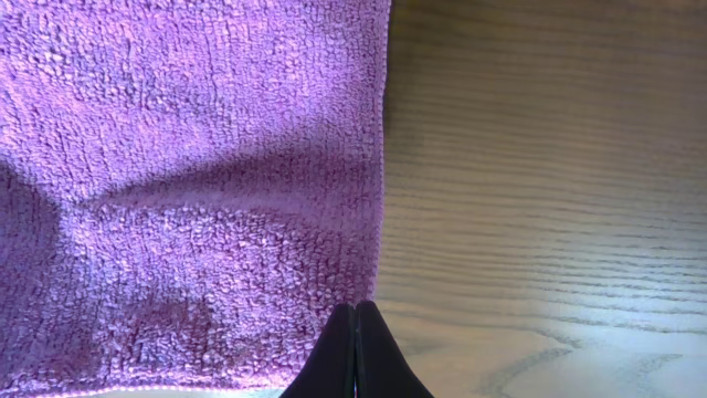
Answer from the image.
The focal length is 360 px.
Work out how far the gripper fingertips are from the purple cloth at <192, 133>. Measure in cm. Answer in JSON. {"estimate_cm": 9.9}
